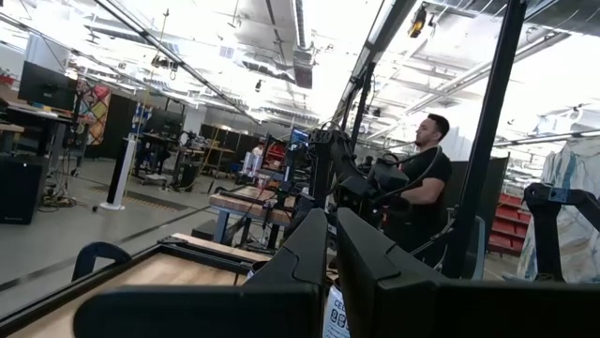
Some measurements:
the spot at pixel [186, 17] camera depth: 14.0 ft
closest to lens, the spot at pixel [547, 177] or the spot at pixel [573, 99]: the spot at pixel [547, 177]
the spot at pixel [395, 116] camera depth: 16.7 ft
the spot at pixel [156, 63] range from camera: 16.0 ft
